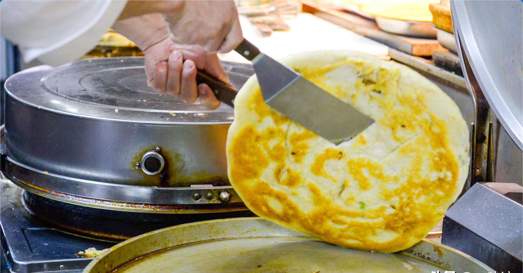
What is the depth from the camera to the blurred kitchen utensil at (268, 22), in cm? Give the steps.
Edges: (250, 21), (287, 24)
Real size parallel to the image plane ≈ 30.9 cm
Size in pixels = √((287 - 250)² + (24 - 21)²) = 37 px
Focal length ≈ 520 px
Depth = focal length × real size / size in pixels = 520 × 30.9 / 37 = 434.3 cm
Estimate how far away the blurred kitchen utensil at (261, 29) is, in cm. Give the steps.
Edges: (253, 23), (271, 35)
Real size parallel to the image plane ≈ 16.4 cm
Size in pixels = √((271 - 253)² + (35 - 23)²) = 22 px
Depth = focal length × real size / size in pixels = 520 × 16.4 / 22 = 387.6 cm
